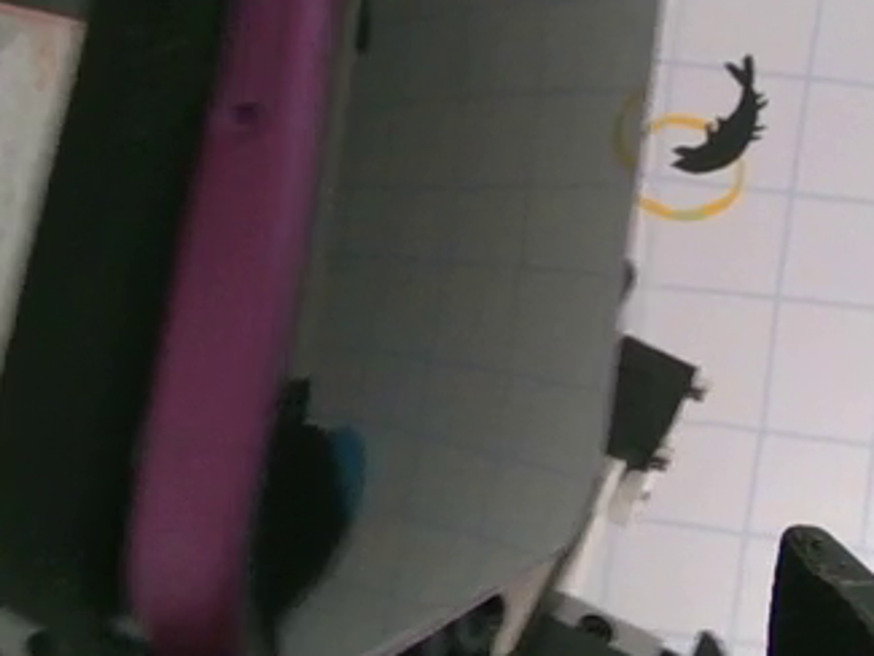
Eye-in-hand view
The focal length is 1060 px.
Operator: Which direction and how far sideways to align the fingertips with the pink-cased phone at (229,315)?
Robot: left: 1.8 cm
